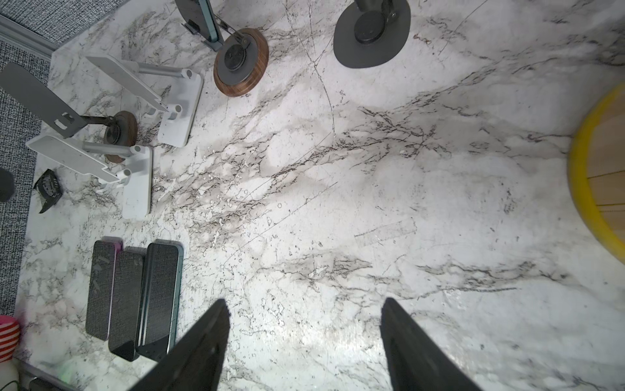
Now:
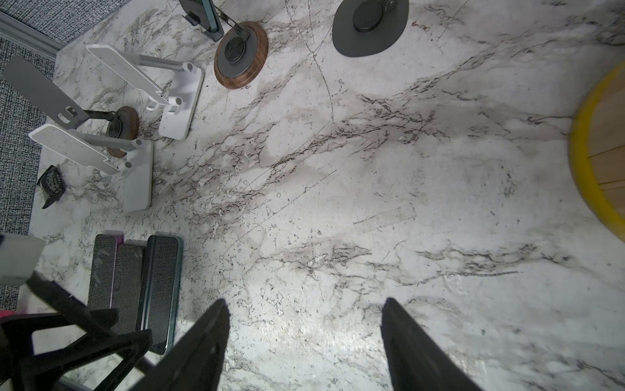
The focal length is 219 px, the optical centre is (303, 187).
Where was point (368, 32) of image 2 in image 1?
[369, 43]
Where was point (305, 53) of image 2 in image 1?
[306, 62]
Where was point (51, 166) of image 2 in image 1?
[47, 170]
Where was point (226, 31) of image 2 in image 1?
[225, 38]
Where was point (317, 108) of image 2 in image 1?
[318, 119]
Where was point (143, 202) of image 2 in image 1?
[142, 209]
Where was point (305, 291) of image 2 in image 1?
[306, 303]
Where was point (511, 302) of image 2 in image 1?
[510, 318]
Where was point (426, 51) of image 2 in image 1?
[428, 65]
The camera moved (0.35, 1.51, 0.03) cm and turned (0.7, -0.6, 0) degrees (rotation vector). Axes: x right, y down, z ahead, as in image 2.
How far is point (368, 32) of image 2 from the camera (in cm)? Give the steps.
Same point in image 1: (369, 43)
Lens distortion: small, but non-square pixels can throw off triangulation
Estimated depth ≈ 24.2 cm
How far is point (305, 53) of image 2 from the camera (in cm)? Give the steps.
Same point in image 1: (306, 62)
Lens distortion: small, but non-square pixels can throw off triangulation
Estimated depth ≈ 27.5 cm
